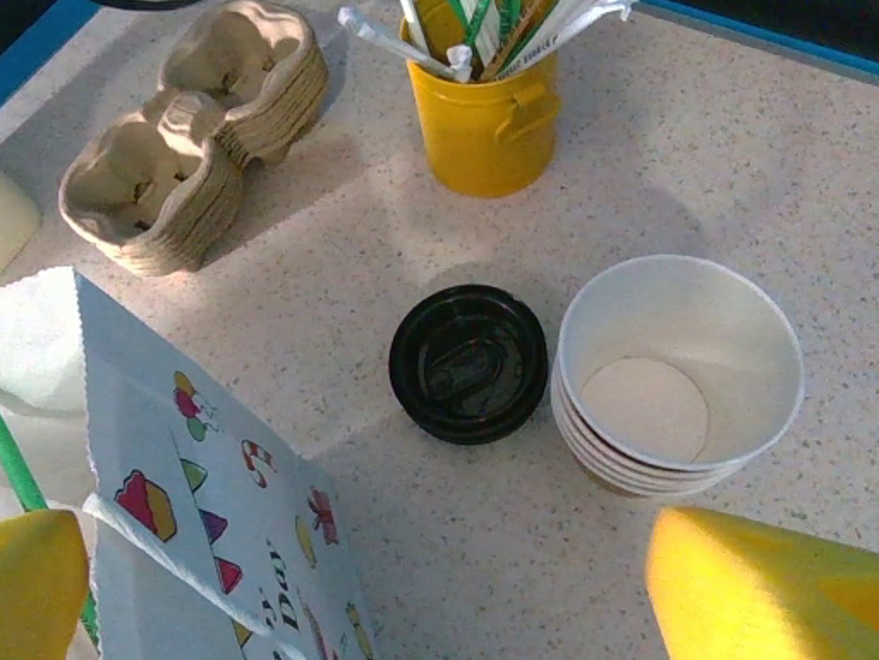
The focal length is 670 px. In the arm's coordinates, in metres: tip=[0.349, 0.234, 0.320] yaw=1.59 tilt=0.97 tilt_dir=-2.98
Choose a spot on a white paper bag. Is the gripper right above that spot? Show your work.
White paper bag: pixel (208, 528)
Where the gripper would land: (484, 624)
Gap right in the image: about -0.067 m
Gap up in the image: about 0.019 m
Image right, in the arm's axes = (cos(yaw), sin(yaw)) = (cos(1.59), sin(1.59)) = (-0.019, 1.000)
Image up, in the arm's axes = (-sin(yaw), cos(yaw)) = (-1.000, -0.019)
Move = gap right * image right + gap up * image up = -0.067 * (-0.019, 1.000) + 0.019 * (-1.000, -0.019) = (-0.018, -0.067) m
Target = tip + move = (0.349, 0.234) + (-0.018, -0.067) = (0.331, 0.167) m
Distance to move = sqrt((-0.018)^2 + (-0.067)^2) = 0.069 m
Lined up (within 0.02 m)? 0.069 >= 0.02, so no
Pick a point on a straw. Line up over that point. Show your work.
Straw: pixel (6, 451)
Where the gripper would land: (484, 624)
Gap right in the image: about -0.133 m
Gap up in the image: about 0.044 m
Image right, in the arm's axes = (cos(yaw), sin(yaw)) = (cos(1.59), sin(1.59)) = (-0.019, 1.000)
Image up, in the arm's axes = (-sin(yaw), cos(yaw)) = (-1.000, -0.019)
Move = gap right * image right + gap up * image up = -0.133 * (-0.019, 1.000) + 0.044 * (-1.000, -0.019) = (-0.041, -0.134) m
Target = tip + move = (0.349, 0.234) + (-0.041, -0.134) = (0.308, 0.100) m
Distance to move = sqrt((-0.041)^2 + (-0.134)^2) = 0.140 m
Lined up before the move (within 0.02 m)? 0.140 >= 0.02, so no
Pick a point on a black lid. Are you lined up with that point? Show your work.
Black lid: pixel (467, 351)
Where the gripper would land: (484, 624)
Gap right in the image: about 0.006 m (measured parallel to the ground, though from here the point appears left of the landing spot)
Gap up in the image: about 0.145 m
Image right, in the arm's axes = (cos(yaw), sin(yaw)) = (cos(1.59), sin(1.59)) = (-0.019, 1.000)
Image up, in the arm's axes = (-sin(yaw), cos(yaw)) = (-1.000, -0.019)
Move = gap right * image right + gap up * image up = 0.006 * (-0.019, 1.000) + 0.145 * (-1.000, -0.019) = (-0.145, 0.003) m
Target = tip + move = (0.349, 0.234) + (-0.145, 0.003) = (0.204, 0.237) m
Distance to move = sqrt((-0.145)^2 + 0.003^2) = 0.145 m
Lined up (within 0.02 m)? 0.145 >= 0.02, so no
